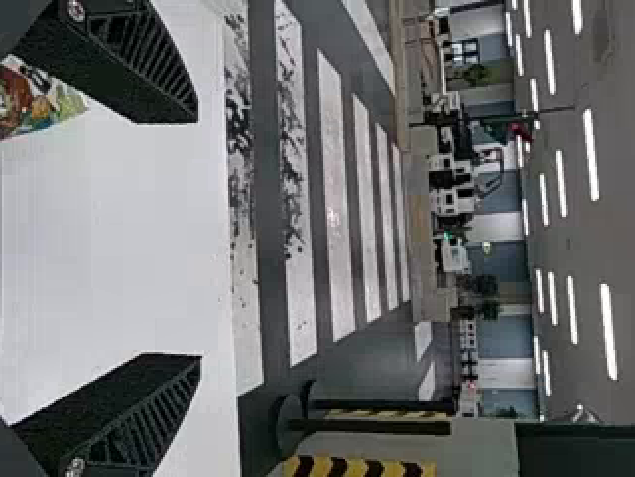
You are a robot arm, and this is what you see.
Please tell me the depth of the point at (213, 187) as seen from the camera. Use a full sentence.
The depth of the point at (213, 187) is 24.5 in.
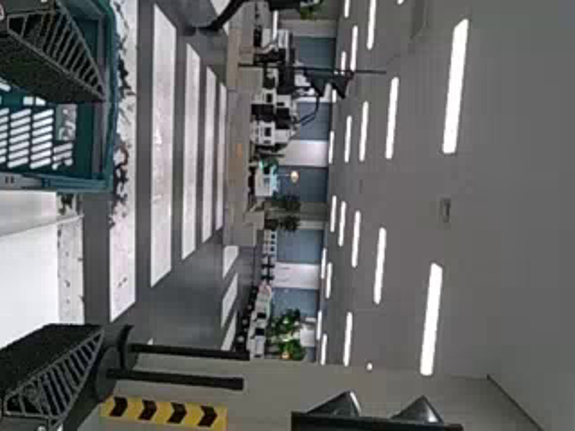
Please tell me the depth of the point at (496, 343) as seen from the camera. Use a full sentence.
The depth of the point at (496, 343) is 118.8 in.
